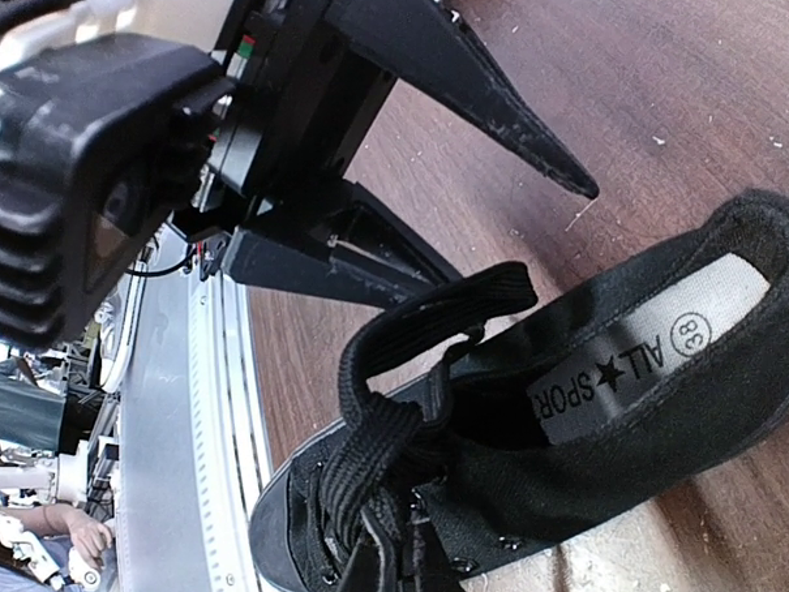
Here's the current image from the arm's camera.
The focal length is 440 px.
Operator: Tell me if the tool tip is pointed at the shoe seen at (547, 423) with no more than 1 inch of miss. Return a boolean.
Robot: false
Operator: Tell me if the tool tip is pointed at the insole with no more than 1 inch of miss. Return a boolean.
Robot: false
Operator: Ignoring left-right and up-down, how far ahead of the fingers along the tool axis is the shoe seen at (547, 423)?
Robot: 1.6 inches
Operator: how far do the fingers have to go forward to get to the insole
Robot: 1.5 inches
